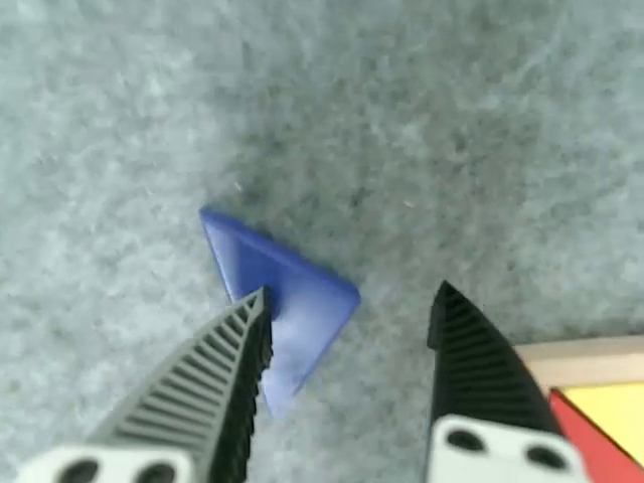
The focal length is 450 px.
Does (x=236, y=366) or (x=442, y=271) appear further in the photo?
(x=442, y=271)

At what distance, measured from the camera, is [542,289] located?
124mm

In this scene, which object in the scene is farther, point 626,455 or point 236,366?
point 626,455

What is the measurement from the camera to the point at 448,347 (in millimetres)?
100

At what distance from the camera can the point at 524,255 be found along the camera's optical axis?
0.121m

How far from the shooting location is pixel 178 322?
125 mm

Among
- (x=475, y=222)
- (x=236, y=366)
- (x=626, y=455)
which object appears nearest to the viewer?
(x=236, y=366)

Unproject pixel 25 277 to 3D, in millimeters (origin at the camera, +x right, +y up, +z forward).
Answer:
(-78, -9, 120)

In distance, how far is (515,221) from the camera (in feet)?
0.387

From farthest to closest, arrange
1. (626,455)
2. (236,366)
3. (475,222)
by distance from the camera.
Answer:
(626,455)
(475,222)
(236,366)

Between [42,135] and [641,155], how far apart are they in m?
0.145

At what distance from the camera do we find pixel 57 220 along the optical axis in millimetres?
115

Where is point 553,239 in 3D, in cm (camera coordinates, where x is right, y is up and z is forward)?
(6.1, 0.1, 12.0)

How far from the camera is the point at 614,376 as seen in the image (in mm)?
129

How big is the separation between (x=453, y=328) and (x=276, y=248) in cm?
4.8

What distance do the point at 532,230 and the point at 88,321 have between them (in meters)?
0.121

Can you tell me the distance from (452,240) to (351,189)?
0.030 metres

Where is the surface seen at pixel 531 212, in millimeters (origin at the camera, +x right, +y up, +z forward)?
(54, 8, 117)

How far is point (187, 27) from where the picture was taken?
0.336 ft

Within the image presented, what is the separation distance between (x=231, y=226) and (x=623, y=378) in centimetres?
11.8

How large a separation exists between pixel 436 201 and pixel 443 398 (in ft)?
0.166

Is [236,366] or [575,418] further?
[575,418]

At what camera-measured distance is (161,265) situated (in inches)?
4.71
